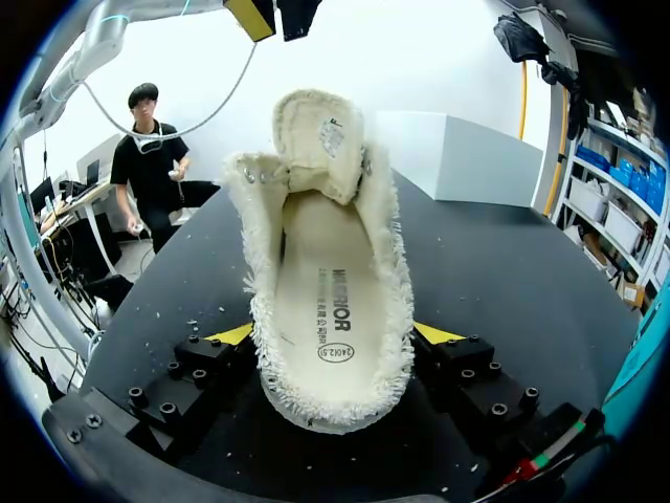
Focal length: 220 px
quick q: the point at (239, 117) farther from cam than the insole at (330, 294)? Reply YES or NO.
YES
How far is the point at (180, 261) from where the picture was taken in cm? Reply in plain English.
Depth: 18.5 cm.
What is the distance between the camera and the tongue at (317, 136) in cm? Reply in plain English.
Roughly 15.3 cm.
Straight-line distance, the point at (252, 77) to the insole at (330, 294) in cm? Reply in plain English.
Estimated: 154.0 cm.
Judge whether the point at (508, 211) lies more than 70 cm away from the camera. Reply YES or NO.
NO
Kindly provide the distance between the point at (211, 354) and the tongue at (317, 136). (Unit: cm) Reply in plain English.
Around 15.5 cm.
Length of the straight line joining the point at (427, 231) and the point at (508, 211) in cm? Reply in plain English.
Around 23.8 cm, point to point.
